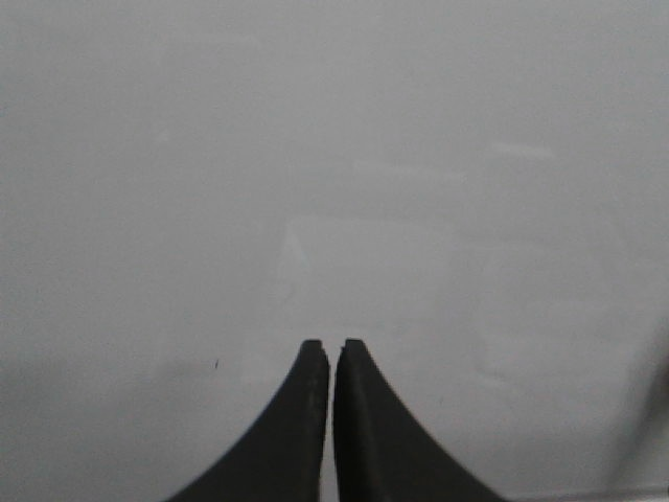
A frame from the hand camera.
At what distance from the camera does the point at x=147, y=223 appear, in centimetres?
About 20.3 cm.
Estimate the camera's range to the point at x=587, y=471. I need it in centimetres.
About 27.7 cm.
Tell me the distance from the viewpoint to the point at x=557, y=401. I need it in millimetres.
About 256 mm.
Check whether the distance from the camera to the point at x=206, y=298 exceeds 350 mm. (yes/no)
No.
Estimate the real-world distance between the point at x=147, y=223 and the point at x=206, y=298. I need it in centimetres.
About 3.8 cm.
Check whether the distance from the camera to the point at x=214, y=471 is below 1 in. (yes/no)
No.
